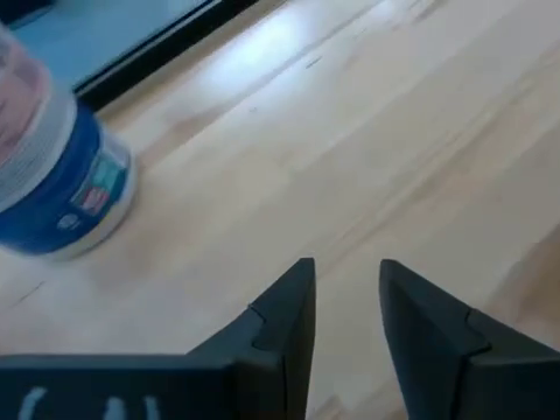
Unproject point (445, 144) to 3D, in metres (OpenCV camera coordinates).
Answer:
(0.110, -0.044, 0.242)

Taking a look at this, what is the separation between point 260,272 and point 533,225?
0.537 feet

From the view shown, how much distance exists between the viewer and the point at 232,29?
0.355 m

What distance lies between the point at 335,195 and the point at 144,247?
137 mm

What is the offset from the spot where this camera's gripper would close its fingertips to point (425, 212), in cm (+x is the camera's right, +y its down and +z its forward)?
(6.8, -1.8, 11.6)

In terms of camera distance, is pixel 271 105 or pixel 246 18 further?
pixel 246 18

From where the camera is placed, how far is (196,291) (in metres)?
0.245

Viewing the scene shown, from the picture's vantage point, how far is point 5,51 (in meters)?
0.207

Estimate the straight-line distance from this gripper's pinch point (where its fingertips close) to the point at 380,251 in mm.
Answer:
120

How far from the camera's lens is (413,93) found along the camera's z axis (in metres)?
0.267

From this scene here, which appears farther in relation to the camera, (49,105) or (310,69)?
(310,69)

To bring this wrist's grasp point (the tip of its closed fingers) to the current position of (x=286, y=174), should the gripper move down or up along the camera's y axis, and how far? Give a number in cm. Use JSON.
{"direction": "up", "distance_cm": 4.5}

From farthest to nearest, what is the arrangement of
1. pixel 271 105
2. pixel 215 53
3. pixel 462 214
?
pixel 215 53 > pixel 271 105 > pixel 462 214

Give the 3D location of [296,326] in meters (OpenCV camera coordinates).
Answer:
(0.003, 0.021, 0.068)

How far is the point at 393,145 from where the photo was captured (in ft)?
0.828

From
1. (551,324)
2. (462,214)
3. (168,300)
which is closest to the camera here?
(551,324)

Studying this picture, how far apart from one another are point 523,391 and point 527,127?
24.0 cm

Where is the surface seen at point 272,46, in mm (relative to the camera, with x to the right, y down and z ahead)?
(-6, -142, 330)

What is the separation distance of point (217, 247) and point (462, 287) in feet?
0.502

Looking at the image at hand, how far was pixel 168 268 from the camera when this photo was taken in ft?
0.847

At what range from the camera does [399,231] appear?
22.4cm

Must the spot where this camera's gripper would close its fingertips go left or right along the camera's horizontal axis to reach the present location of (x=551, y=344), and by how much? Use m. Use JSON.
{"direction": "right", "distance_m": 0.114}

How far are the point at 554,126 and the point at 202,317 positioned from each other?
0.253m

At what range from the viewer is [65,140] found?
0.771ft

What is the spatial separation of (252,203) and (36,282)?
0.541 feet

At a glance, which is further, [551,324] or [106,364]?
[551,324]

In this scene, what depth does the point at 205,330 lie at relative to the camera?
0.759 ft
